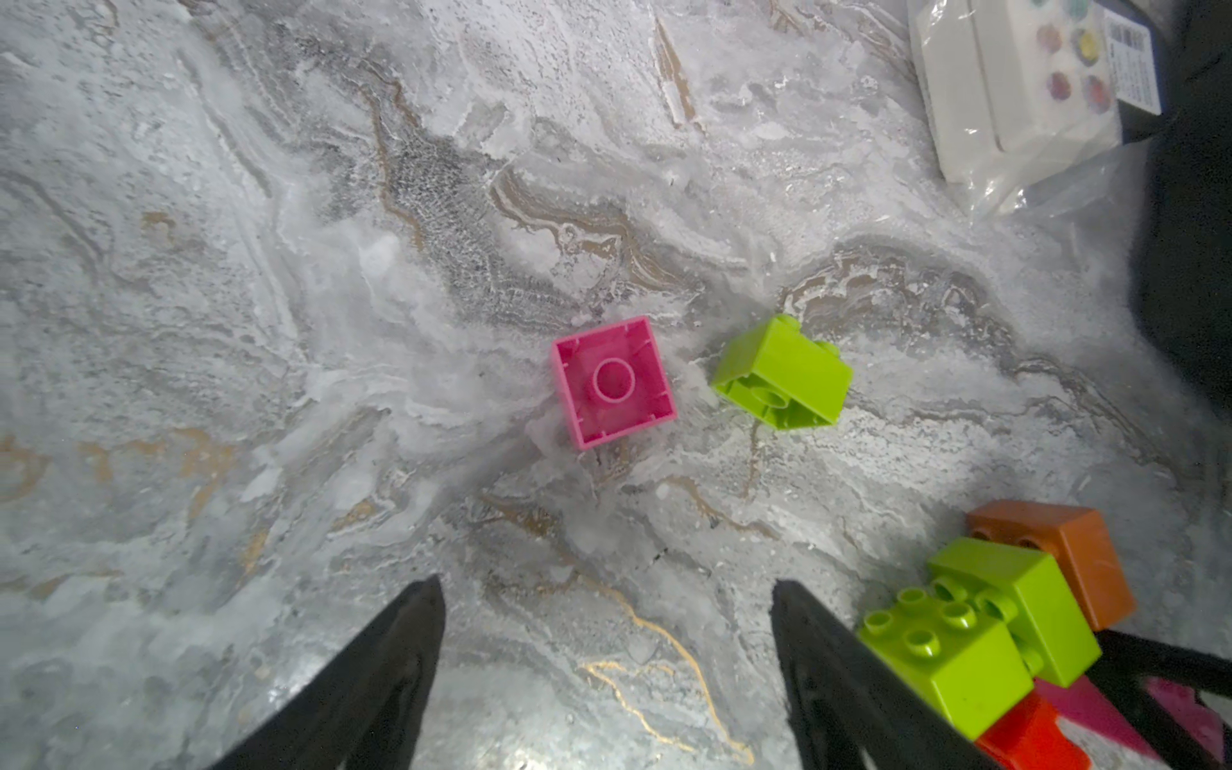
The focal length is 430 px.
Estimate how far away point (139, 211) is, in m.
0.136
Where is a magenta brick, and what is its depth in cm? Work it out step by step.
Location: (613, 386)
Edge pixels: (594, 329), (627, 435)
Apparent size = √((627 - 594)² + (435 - 329)²) = 111 px
Physical size ≈ 3.4 cm
Depth = focal length · physical size / apparent size = 430 · 3.4 / 111 = 13.2 cm
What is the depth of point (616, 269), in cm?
16.4
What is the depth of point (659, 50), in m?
0.188
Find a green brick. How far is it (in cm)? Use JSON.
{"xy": [1011, 581], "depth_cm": 13.8}
